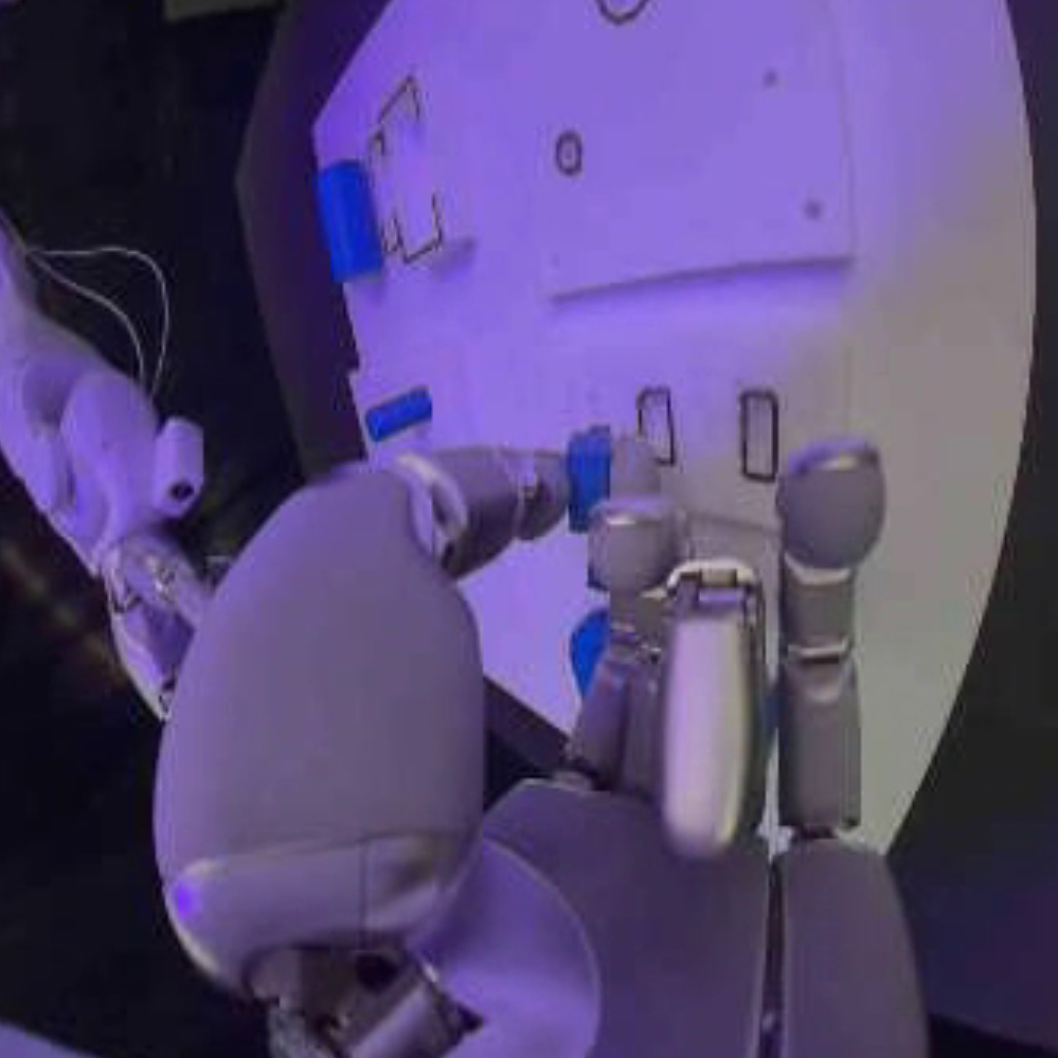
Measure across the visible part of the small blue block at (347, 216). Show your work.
Real size ≈ 6.2 cm
Edge pixels: (336, 162), (360, 274)
Size in the image = √((360 - 336)² + (274 - 162)²) = 115 px
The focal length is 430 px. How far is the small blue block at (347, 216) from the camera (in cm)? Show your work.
Distance = focal length × real size / size in the image = 430 × 6.2 / 115 = 23.2 cm
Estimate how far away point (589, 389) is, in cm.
16.5
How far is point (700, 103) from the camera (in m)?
0.093
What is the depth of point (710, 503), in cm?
14.1
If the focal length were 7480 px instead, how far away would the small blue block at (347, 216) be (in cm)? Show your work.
Distance = focal length × real size / size in the image = 7480 × 6.2 / 115 = 403.3 cm
